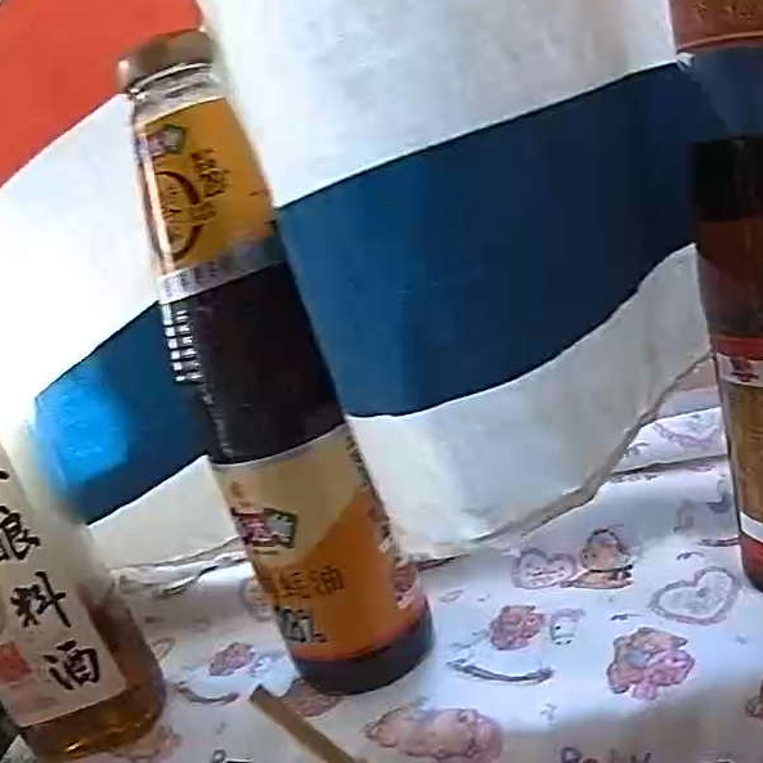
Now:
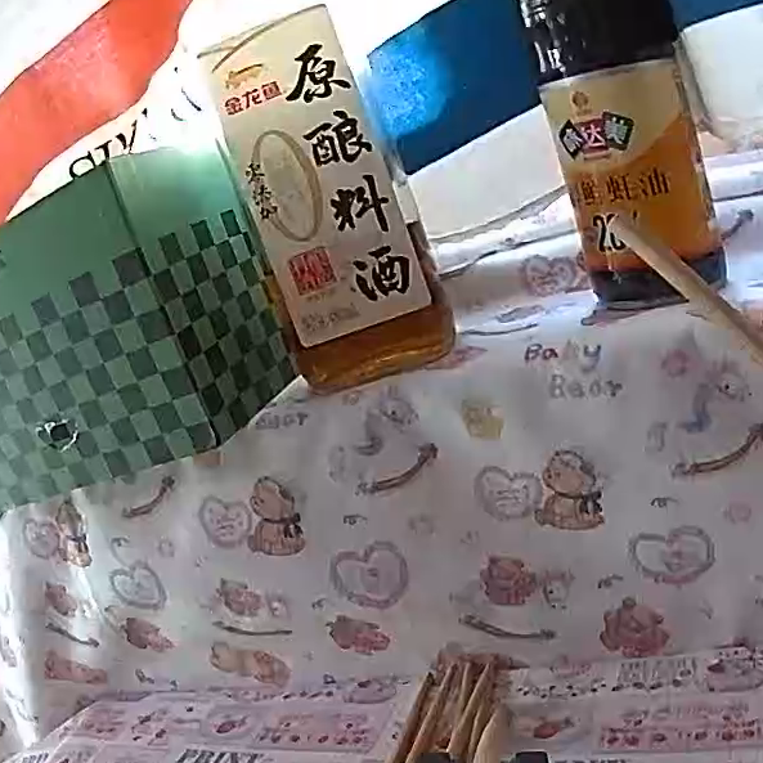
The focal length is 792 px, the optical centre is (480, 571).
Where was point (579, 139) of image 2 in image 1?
[246, 530]
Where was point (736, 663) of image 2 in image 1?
out of view
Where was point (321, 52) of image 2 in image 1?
out of view
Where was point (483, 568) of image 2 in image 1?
out of view
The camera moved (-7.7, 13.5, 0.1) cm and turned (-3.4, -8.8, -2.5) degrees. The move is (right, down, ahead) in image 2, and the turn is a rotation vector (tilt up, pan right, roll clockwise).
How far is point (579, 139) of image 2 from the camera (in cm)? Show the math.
In image 1: (246, 530)
Lens distortion: too large to triangulate
Estimated depth ≈ 27.3 cm
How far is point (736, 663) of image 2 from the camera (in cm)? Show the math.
In image 1: out of view, so can't triangulate
Estimated depth ≈ 32.7 cm
